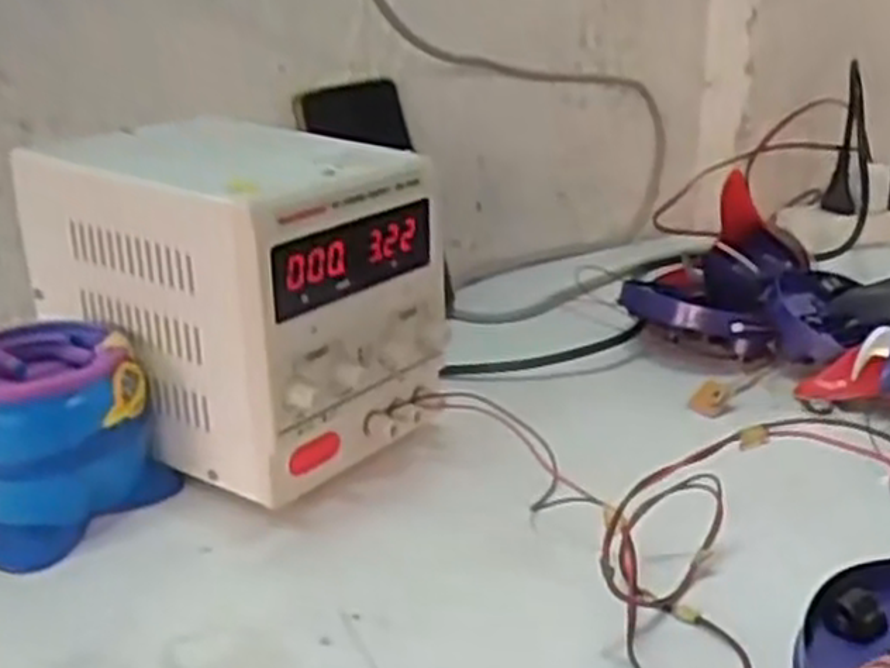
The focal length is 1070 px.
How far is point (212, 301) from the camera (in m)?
0.49
